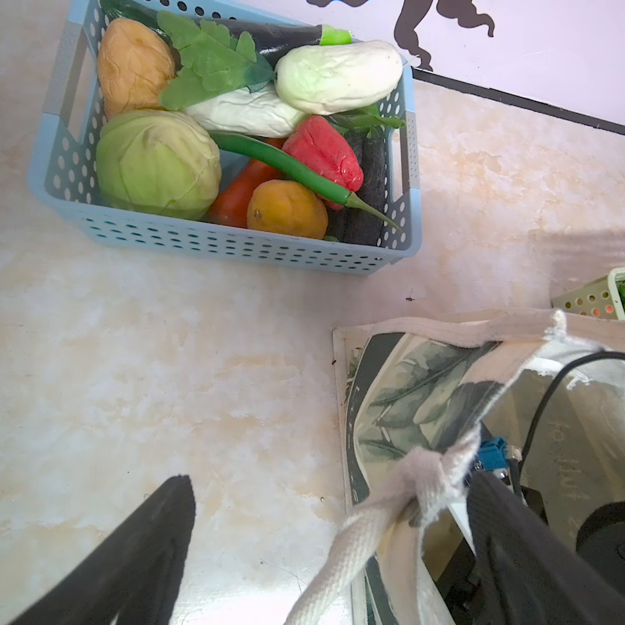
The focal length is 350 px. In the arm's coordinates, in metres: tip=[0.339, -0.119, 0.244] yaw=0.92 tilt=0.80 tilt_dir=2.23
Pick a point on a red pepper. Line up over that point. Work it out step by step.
Red pepper: pixel (317, 144)
Going straight down, the gripper lands at: (256, 440)
Error right in the image ≈ 0.035 m
Error up in the image ≈ 0.235 m
Image right, in the arm's axes = (cos(yaw), sin(yaw)) = (cos(0.92), sin(0.92)) = (0.606, 0.796)
Image up, in the arm's axes = (-sin(yaw), cos(yaw)) = (-0.796, 0.606)
Move = error right × image right + error up × image up = 0.035 × (0.606, 0.796) + 0.235 × (-0.796, 0.606) = (-0.166, 0.170) m
Target = tip + move = (0.339, -0.119) + (-0.166, 0.170) = (0.173, 0.051) m
Distance to move = √((-0.166)² + 0.170²) = 0.238 m
Lined up already (within 0.02 m)? 0.238 ≥ 0.02, so no
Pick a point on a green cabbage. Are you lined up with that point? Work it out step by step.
Green cabbage: pixel (157, 152)
Going straight down, the gripper lands at: (256, 440)
Error right in the image ≈ -0.088 m
Error up in the image ≈ 0.190 m
Image right, in the arm's axes = (cos(yaw), sin(yaw)) = (cos(0.92), sin(0.92)) = (0.606, 0.796)
Image up, in the arm's axes = (-sin(yaw), cos(yaw)) = (-0.796, 0.606)
Move = error right × image right + error up × image up = -0.088 × (0.606, 0.796) + 0.190 × (-0.796, 0.606) = (-0.205, 0.045) m
Target = tip + move = (0.339, -0.119) + (-0.205, 0.045) = (0.134, -0.074) m
Distance to move = √((-0.205)² + 0.045²) = 0.210 m
Lined up (within 0.02 m)? 0.210 ≥ 0.02, so no
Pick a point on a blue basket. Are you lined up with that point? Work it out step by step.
Blue basket: pixel (63, 167)
Going straight down, the gripper lands at: (256, 440)
Error right in the image ≈ -0.154 m
Error up in the image ≈ 0.182 m
Image right, in the arm's axes = (cos(yaw), sin(yaw)) = (cos(0.92), sin(0.92)) = (0.606, 0.796)
Image up, in the arm's axes = (-sin(yaw), cos(yaw)) = (-0.796, 0.606)
Move = error right × image right + error up × image up = -0.154 × (0.606, 0.796) + 0.182 × (-0.796, 0.606) = (-0.238, -0.012) m
Target = tip + move = (0.339, -0.119) + (-0.238, -0.012) = (0.101, -0.131) m
Distance to move = √((-0.238)² + (-0.012)²) = 0.238 m
Lined up (within 0.02 m)? 0.238 ≥ 0.02, so no
